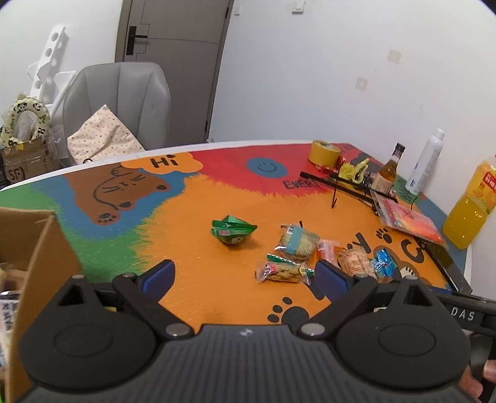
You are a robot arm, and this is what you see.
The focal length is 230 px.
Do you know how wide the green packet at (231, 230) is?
4.7 cm.

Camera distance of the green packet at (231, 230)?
27.9 cm.

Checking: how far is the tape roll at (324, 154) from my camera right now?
55.6 cm.

